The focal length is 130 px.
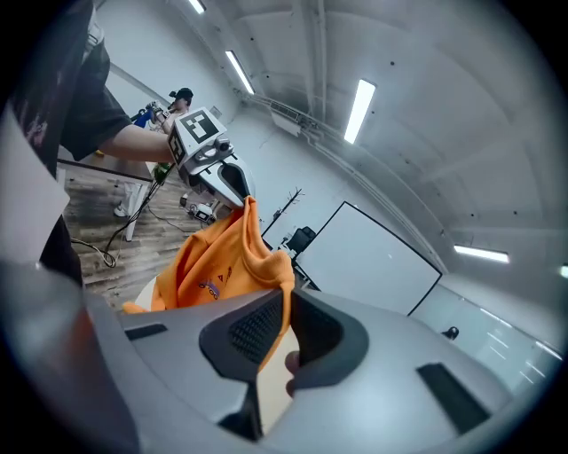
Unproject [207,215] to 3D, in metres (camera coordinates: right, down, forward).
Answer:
(-1.575, -0.157, 2.332)

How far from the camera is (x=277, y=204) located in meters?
3.430

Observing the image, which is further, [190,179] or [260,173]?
[260,173]

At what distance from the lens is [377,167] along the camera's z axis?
2.908 meters

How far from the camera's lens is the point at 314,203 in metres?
3.297

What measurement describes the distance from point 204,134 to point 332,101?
3327mm

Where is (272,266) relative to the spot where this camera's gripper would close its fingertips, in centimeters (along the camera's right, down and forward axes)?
(-0.8, -1.2, 1.5)

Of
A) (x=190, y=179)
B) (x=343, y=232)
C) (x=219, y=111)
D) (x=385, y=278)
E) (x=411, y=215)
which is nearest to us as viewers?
(x=190, y=179)

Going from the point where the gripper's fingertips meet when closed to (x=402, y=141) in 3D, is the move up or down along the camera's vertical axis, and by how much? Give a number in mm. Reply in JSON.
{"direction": "up", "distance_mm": 1722}

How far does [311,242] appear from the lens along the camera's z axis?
147.2cm

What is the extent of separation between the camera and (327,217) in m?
3.230

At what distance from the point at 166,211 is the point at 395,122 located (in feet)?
14.200

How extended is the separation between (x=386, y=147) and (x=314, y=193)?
6.829 feet

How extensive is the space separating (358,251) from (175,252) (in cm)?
207.4

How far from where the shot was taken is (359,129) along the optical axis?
5.219 ft

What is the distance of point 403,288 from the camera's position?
0.876 meters

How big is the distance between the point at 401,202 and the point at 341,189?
1.634 metres

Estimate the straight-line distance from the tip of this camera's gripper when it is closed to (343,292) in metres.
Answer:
1.308

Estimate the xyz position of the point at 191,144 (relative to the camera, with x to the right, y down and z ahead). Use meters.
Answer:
(-0.151, -0.122, 0.161)

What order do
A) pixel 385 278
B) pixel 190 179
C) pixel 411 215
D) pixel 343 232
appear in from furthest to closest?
pixel 411 215 > pixel 343 232 > pixel 385 278 > pixel 190 179

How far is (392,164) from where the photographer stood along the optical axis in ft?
8.909

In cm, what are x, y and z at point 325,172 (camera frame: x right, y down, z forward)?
(94.6, -133.2, 331.6)

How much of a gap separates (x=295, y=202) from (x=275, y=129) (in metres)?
2.470

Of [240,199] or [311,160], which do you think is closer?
[240,199]

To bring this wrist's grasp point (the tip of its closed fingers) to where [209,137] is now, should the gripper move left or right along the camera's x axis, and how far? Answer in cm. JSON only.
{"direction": "left", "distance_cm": 12.4}

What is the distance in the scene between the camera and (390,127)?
6.295 ft

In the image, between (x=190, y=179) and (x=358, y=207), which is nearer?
(x=190, y=179)
